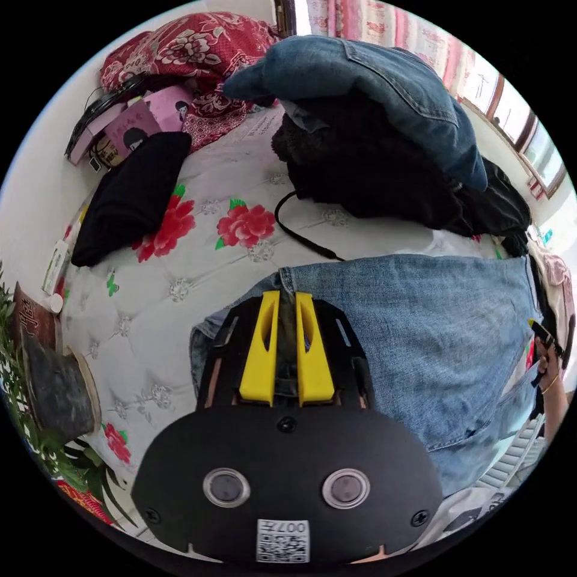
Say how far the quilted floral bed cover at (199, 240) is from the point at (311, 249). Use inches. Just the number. 6.2
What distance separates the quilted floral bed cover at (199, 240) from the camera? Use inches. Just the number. 8.5
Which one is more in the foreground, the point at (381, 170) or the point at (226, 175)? point at (381, 170)
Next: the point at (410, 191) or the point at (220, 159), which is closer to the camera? point at (410, 191)
